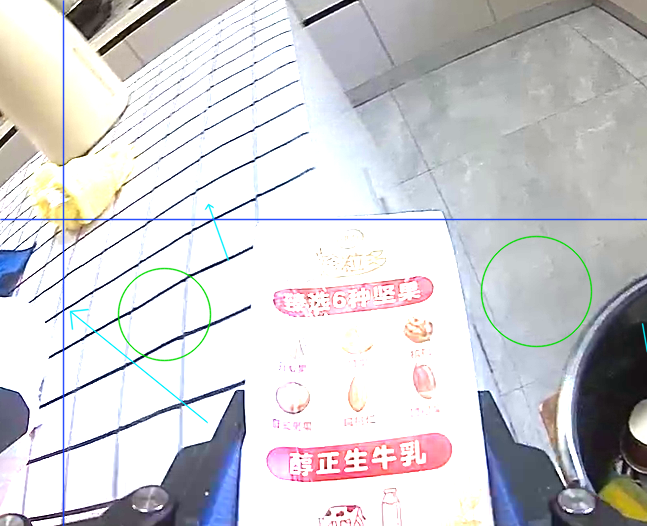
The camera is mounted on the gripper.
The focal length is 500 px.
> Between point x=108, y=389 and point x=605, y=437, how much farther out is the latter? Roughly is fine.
15 centimetres
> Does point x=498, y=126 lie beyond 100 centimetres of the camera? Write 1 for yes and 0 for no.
1
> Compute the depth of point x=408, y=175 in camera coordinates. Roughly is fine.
154 centimetres
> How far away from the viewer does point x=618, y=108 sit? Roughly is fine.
128 centimetres
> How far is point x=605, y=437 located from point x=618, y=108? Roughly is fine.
126 centimetres
